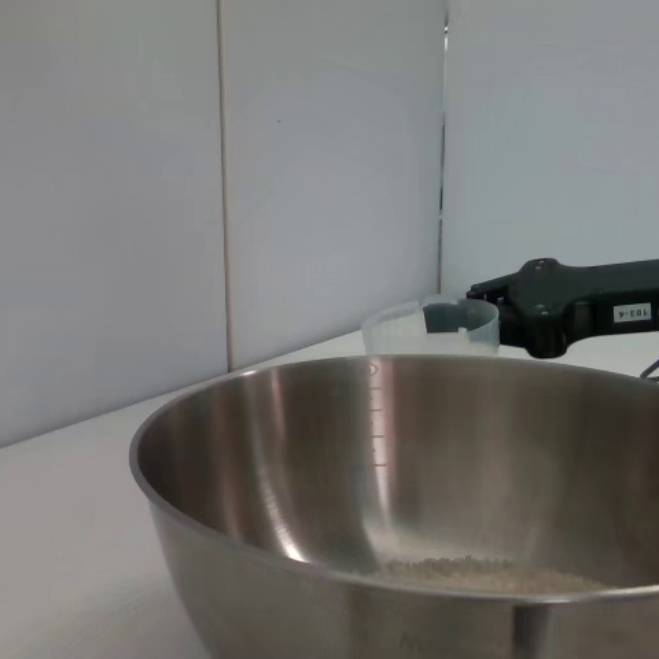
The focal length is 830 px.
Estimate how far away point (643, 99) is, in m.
0.80
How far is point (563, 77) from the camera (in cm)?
85.0
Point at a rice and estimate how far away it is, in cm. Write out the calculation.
Position in the image: (466, 573)
Endpoints: (388, 565), (608, 588)
Apparent size = √((608 - 388)² + (588 - 565)²) = 221 px
Real size ≈ 8.6 cm
Depth = focal length · real size / apparent size = 830 · 8.6 / 221 = 32.3 cm
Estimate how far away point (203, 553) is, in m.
0.23
